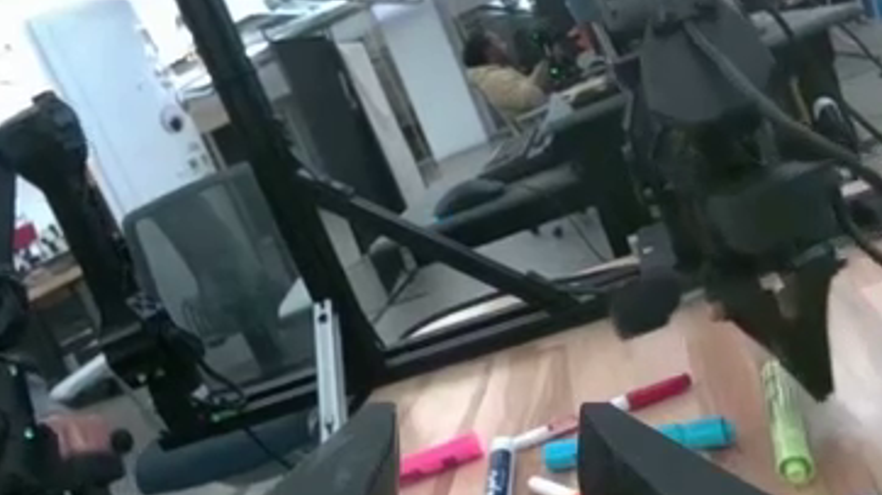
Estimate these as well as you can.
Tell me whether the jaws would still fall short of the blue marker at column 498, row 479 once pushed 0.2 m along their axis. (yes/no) yes
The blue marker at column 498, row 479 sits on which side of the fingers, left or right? right
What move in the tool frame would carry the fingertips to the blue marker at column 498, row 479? right by 0.044 m, down by 0.236 m and forward by 0.342 m
